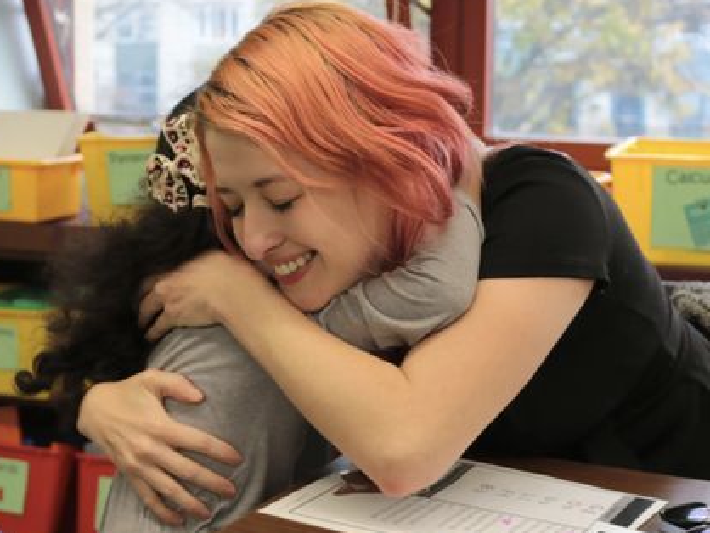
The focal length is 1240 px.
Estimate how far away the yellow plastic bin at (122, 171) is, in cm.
237.9
